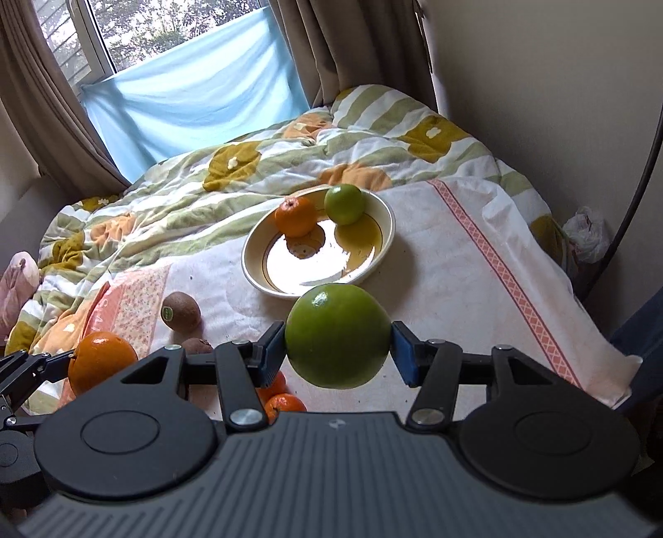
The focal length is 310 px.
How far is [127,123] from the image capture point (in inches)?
51.05

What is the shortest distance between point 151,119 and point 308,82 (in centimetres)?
87.5

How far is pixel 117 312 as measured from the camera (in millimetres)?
432

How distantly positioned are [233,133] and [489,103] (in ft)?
4.059

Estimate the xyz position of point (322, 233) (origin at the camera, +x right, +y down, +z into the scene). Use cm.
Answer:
(-1.8, -3.1, 42.4)

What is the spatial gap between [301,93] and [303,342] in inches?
61.34

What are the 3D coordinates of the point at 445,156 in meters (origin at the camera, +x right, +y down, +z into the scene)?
(0.298, -0.269, 0.773)

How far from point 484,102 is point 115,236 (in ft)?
4.888

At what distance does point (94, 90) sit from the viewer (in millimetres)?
1100

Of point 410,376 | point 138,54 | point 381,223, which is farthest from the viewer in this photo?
point 138,54

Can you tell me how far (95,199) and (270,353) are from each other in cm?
175.7

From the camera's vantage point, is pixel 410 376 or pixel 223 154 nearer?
pixel 410 376

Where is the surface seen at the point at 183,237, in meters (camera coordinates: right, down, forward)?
(-0.474, -0.056, 0.885)

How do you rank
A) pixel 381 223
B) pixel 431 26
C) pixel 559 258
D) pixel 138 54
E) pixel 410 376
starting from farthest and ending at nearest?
pixel 138 54
pixel 431 26
pixel 559 258
pixel 381 223
pixel 410 376

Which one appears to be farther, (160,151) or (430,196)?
(160,151)

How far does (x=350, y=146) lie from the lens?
90.8cm

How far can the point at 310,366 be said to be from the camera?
121 millimetres

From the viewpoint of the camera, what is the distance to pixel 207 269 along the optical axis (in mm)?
445

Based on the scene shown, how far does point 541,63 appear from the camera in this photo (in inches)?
22.83

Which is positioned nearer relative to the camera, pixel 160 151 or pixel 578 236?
pixel 578 236

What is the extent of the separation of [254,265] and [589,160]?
822 millimetres

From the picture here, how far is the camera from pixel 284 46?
1.248 meters

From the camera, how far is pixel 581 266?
60.9cm
